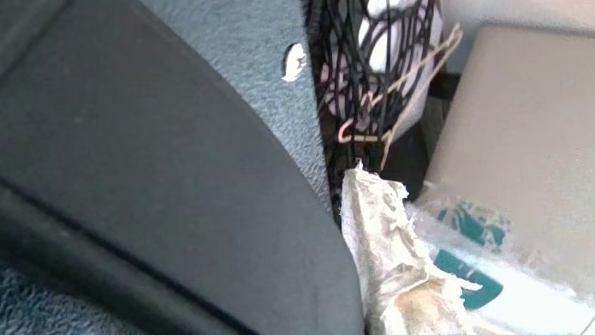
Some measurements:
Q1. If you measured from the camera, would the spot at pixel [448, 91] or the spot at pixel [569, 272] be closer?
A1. the spot at pixel [569, 272]

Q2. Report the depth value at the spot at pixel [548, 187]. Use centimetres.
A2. 77.9 centimetres

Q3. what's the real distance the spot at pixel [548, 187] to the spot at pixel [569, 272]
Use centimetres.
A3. 12.1 centimetres

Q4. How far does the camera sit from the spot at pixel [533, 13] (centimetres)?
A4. 80.6 centimetres

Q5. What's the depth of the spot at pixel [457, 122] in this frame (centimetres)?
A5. 85.2 centimetres

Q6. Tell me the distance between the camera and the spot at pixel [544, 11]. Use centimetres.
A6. 79.8 centimetres

